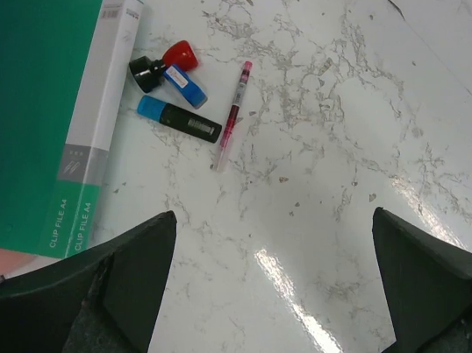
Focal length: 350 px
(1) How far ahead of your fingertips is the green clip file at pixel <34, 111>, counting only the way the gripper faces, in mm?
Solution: 233 mm
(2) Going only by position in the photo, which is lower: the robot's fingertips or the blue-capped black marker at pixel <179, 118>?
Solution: The robot's fingertips
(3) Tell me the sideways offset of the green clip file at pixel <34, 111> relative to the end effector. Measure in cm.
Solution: 28.4 cm to the left
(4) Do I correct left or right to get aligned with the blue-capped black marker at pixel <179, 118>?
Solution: Left
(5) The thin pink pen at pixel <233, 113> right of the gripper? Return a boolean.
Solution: False
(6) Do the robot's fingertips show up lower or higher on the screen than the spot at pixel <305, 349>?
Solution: Higher
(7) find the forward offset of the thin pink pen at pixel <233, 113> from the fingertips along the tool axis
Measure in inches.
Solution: 9.4 in
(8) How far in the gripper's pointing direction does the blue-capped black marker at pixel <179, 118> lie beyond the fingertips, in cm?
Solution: 23.3 cm
